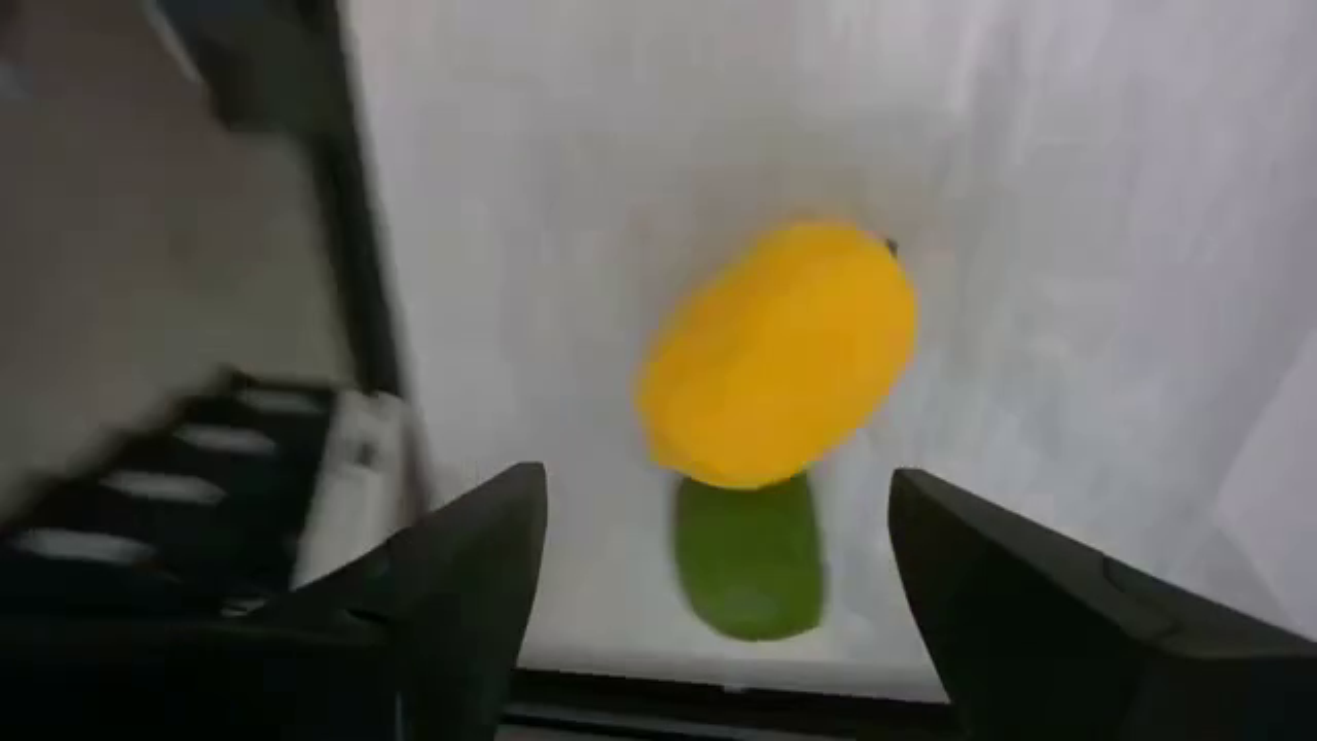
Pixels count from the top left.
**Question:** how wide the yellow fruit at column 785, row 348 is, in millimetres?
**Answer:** Around 45 mm

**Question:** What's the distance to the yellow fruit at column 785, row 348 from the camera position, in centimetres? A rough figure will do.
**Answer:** Around 14 cm

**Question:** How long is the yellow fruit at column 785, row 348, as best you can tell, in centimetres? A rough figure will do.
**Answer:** Around 6 cm

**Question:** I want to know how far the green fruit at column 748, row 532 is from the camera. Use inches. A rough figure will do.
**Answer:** Around 7 in

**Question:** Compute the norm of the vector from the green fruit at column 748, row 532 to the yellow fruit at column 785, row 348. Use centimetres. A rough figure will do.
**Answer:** Around 5 cm

